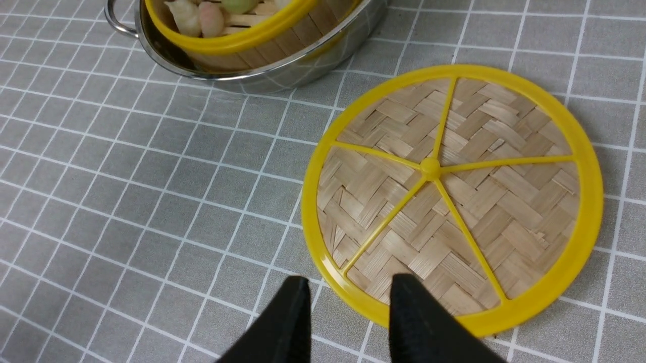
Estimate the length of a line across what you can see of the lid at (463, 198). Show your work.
Physical size ~ 22.1 cm
Endpoints: (304, 181), (601, 214)
Size in pixels = sqrt((601 - 304)**2 + (214 - 181)**2) = 299 px
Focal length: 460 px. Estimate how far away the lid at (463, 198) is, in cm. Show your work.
Depth = focal length * physical size / size in pixels = 460 * 22.1 / 299 = 34.0 cm
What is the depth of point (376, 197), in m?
0.354
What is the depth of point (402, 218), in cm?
33.9
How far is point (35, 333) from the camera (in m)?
0.448
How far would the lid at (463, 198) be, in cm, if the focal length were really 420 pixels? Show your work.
Depth = focal length * physical size / size in pixels = 420 * 22.1 / 299 = 31.0 cm
